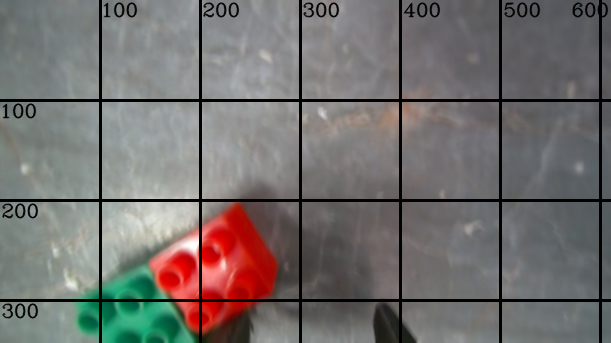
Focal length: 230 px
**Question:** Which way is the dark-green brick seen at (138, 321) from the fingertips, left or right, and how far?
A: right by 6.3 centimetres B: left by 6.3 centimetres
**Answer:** B

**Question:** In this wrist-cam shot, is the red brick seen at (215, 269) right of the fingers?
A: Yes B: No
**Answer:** B

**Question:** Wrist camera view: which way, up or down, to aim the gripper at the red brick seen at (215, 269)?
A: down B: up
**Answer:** B

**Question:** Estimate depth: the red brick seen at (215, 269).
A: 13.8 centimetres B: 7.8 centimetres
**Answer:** B

